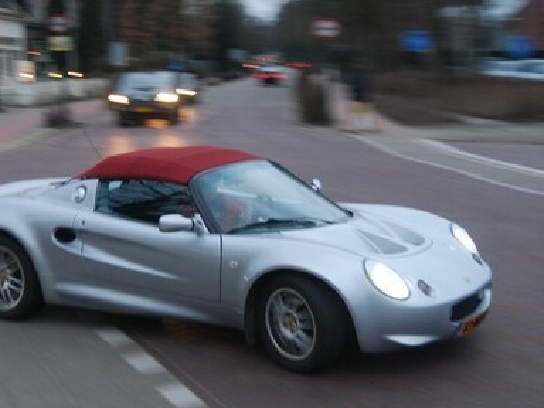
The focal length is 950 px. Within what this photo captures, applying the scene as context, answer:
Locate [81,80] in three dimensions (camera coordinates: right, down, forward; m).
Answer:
(-10.02, -6.53, 49.74)

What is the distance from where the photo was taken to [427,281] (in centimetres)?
582

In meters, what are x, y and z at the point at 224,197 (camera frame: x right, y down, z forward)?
(-0.32, -0.04, 6.43)

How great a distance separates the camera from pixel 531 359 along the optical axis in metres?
6.15

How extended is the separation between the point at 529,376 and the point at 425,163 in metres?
13.2

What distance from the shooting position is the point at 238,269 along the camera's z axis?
5.94m

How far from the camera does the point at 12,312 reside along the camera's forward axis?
6972 millimetres

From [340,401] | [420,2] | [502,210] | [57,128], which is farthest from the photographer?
[420,2]

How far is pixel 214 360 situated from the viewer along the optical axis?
612 centimetres

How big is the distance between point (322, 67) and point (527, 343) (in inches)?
2295

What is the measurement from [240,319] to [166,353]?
615 millimetres

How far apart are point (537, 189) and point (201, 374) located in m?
10.2

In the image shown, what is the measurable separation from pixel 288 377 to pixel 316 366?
0.19 metres

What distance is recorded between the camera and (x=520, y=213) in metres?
12.4

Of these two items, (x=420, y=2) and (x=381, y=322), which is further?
(x=420, y=2)

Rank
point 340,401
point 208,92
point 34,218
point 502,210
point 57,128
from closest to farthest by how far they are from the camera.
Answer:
1. point 340,401
2. point 34,218
3. point 502,210
4. point 57,128
5. point 208,92

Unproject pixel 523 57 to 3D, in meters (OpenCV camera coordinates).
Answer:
(18.15, -10.61, 70.62)

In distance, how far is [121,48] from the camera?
3531 cm

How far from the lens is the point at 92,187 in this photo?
6.83 metres

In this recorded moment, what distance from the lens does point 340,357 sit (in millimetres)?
6074

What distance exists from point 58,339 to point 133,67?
44.8 metres

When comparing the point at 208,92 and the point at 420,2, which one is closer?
the point at 420,2

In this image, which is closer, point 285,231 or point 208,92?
point 285,231
